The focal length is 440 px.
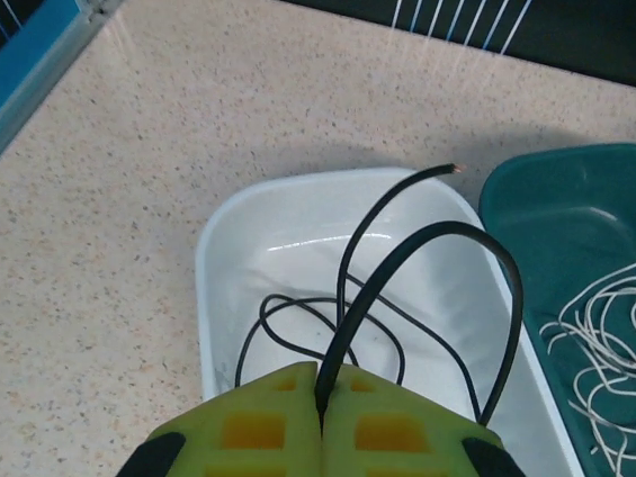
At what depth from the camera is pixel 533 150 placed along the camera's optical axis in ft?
1.211

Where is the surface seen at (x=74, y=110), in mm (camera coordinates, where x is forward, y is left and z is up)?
(352, 199, 104)

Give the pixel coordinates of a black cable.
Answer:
[453,226]

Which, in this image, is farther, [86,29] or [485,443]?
[86,29]

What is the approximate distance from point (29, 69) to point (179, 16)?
14.3 centimetres

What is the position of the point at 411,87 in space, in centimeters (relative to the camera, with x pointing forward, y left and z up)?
(39.3, -8.4, 13.7)

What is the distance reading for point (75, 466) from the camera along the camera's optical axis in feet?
0.787

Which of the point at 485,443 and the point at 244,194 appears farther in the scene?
the point at 244,194

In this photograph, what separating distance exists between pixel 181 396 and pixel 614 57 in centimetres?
46.6

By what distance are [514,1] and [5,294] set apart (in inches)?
18.22

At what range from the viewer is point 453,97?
1.282 ft

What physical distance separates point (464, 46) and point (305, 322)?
318 millimetres

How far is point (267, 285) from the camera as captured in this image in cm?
29.2

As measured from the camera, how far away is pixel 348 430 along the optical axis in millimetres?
66

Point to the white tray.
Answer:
(209,254)

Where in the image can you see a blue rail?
[24,83]

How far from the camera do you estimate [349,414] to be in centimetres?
7.0

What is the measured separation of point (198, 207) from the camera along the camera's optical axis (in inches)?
12.58

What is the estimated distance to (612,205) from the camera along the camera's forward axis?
0.328 m

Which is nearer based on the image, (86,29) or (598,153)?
(598,153)
